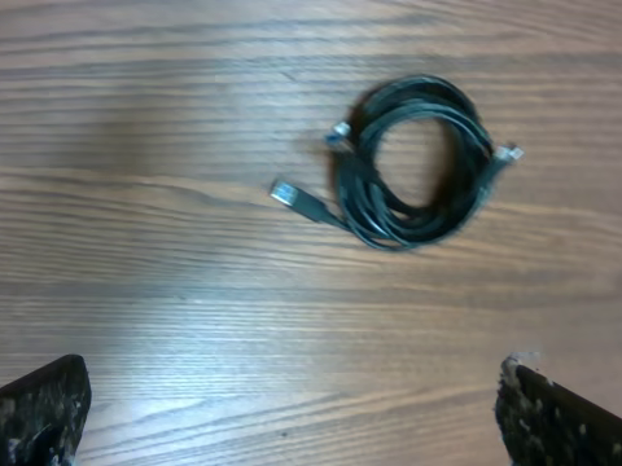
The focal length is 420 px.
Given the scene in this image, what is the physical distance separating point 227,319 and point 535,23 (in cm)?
29.8

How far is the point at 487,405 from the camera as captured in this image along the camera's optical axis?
0.381m

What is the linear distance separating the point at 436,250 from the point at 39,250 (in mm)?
272

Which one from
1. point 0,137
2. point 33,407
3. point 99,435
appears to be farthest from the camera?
point 99,435

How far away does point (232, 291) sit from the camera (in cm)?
29.3

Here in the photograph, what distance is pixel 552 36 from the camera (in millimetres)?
299

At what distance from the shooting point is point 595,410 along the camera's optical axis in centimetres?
7.1

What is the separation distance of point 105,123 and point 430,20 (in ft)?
0.705

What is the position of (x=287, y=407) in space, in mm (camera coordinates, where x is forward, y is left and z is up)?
(330, 19, -137)

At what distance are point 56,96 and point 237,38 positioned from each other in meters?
0.110

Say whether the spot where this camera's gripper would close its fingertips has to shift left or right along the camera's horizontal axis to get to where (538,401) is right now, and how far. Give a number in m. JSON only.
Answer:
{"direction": "right", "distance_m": 0.047}

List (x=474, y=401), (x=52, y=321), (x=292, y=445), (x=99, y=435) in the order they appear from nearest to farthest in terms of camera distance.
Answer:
(x=52, y=321) → (x=99, y=435) → (x=292, y=445) → (x=474, y=401)

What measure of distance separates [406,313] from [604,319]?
20.0 centimetres

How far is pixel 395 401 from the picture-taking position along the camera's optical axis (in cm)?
35.5

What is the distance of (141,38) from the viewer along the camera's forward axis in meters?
0.238

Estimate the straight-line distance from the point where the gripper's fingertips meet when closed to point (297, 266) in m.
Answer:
0.205

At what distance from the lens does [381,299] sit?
0.324 metres

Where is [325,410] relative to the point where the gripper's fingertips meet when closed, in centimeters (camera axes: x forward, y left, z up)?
(24.5, -1.5, -11.0)

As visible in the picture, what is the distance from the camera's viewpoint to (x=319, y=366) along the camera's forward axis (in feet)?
1.072

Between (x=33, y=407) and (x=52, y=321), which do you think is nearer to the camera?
(x=33, y=407)

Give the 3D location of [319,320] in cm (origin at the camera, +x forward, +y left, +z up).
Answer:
(31.6, -0.6, -6.6)

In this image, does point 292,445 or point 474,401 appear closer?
point 292,445

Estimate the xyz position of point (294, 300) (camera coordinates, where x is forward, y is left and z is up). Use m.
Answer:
(0.306, 0.012, -0.050)

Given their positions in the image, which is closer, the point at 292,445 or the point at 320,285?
the point at 320,285

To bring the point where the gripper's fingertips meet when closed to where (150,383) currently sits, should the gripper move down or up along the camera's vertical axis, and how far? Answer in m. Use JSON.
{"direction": "down", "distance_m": 0.074}

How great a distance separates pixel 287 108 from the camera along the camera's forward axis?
0.268 m

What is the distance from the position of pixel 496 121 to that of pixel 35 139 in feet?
0.993
